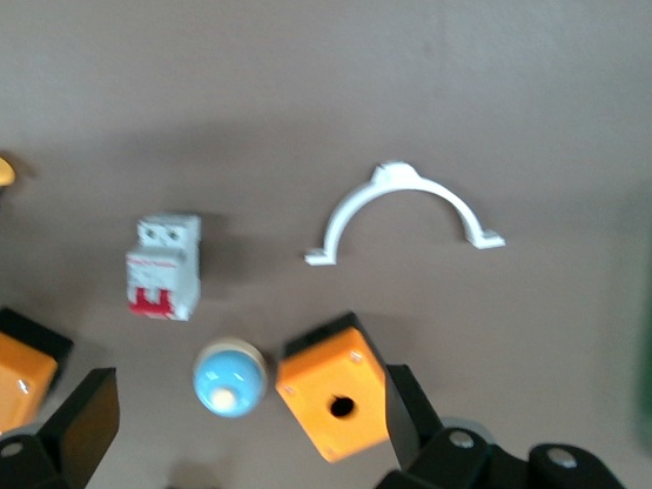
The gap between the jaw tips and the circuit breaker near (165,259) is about 184 mm.
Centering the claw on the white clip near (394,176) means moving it 99 mm right and 62 mm up.
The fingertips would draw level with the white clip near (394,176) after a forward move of 193 mm.
